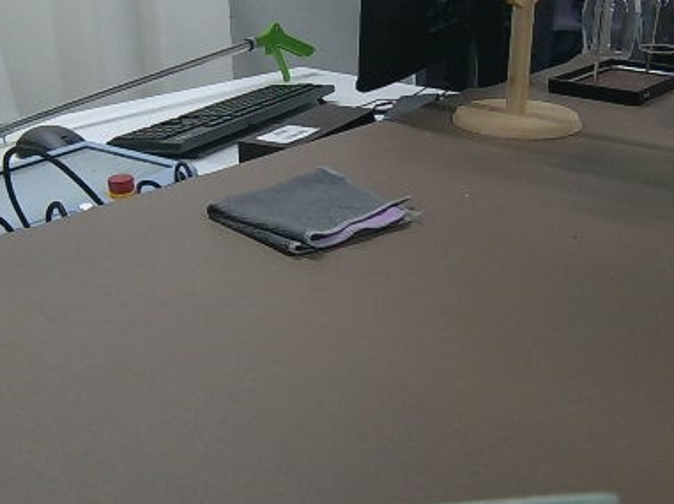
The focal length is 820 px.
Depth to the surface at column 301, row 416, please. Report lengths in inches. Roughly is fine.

16 in

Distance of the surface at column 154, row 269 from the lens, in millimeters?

590 mm

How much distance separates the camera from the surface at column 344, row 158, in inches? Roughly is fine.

33 in

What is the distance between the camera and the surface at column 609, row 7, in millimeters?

1067 mm

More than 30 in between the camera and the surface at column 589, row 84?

yes

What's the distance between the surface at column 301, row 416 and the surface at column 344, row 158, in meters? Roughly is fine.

0.46 m

